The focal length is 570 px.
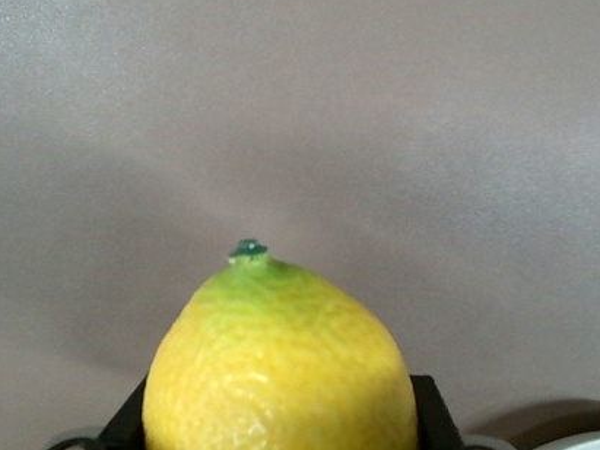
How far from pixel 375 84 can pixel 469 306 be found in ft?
0.351

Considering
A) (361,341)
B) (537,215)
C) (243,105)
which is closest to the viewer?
(361,341)

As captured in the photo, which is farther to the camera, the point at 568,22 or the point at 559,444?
the point at 559,444

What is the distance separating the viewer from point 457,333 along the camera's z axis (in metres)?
0.254

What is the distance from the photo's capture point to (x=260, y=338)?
0.113m

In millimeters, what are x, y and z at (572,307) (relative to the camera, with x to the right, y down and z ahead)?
(127, 38, 258)

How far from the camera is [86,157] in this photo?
22.1 cm

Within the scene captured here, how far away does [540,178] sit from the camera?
24.3cm

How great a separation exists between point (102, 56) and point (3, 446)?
16.4 centimetres

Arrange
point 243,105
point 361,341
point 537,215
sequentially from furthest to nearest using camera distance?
point 537,215 > point 243,105 > point 361,341

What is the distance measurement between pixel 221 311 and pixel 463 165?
15.2 centimetres

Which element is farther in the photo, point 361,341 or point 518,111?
point 518,111

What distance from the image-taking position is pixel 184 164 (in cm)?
22.5

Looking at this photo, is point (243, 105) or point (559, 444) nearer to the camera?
point (243, 105)

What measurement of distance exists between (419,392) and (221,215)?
0.117m

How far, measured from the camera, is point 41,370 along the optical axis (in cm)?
23.7

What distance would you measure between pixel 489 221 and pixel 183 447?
175mm

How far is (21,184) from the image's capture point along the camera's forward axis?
0.220 meters

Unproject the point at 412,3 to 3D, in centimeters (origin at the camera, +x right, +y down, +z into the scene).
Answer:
(4.5, -8.9, 22.1)

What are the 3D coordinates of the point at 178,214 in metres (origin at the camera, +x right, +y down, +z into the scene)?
(-0.048, -0.005, 0.229)

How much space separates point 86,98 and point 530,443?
9.88 inches

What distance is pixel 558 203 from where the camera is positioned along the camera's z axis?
247 millimetres

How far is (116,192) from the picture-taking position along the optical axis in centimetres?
22.5
